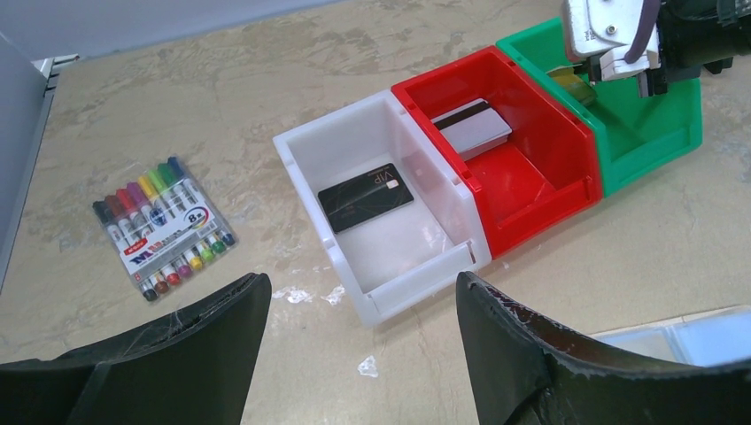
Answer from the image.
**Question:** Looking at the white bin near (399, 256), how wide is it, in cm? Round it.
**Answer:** approx. 12 centimetres

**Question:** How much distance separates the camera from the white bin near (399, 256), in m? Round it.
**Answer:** approx. 0.36 metres

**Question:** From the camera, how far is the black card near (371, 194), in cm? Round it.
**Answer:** approx. 39 centimetres

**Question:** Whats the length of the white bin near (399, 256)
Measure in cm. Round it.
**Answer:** approx. 18 centimetres

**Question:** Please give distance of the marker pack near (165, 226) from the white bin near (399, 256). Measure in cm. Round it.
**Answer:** approx. 24 centimetres

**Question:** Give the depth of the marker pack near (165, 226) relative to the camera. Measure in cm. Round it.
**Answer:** approx. 38 centimetres

